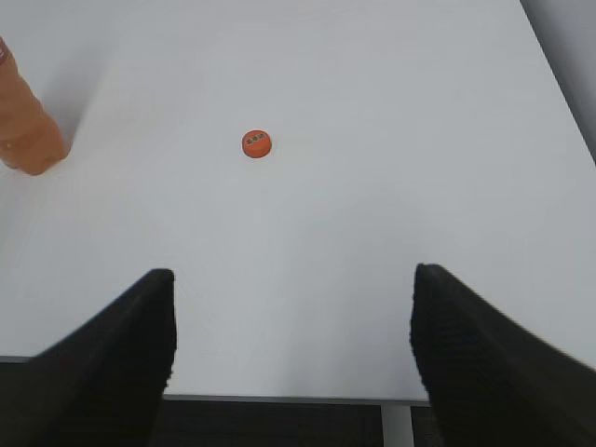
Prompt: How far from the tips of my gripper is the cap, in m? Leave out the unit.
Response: 0.346

